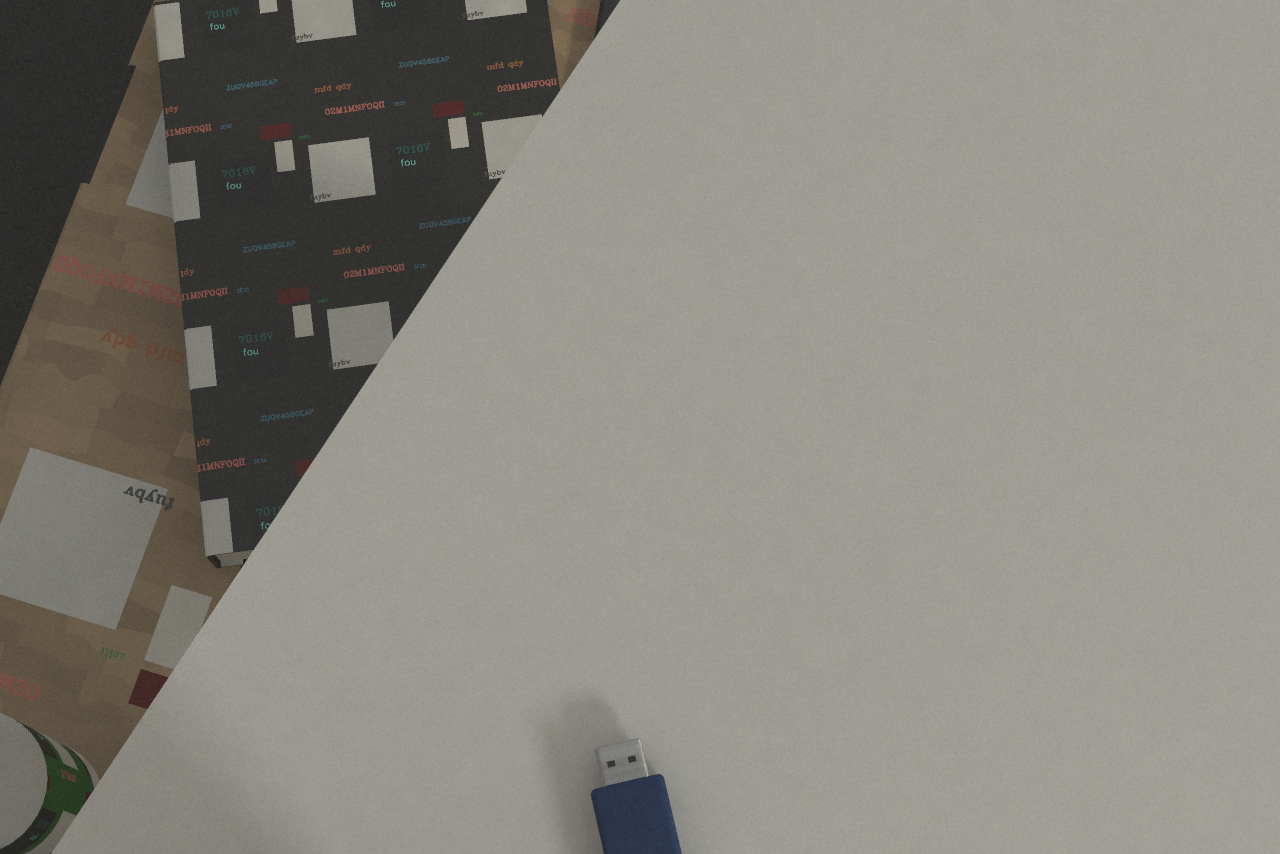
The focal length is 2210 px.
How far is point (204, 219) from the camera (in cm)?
90.3
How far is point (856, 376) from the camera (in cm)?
40.3
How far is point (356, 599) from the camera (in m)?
0.392
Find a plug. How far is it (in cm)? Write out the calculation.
Position in the image: (632, 803)
Endpoints: (594, 810), (667, 794)
Size in pixels = √((667 - 594)² + (810 - 794)²) = 75 px
Actual size ≈ 1.3 cm
Distance = focal length · actual size / size in pixels = 2210 · 1.3 / 75 = 38.3 cm
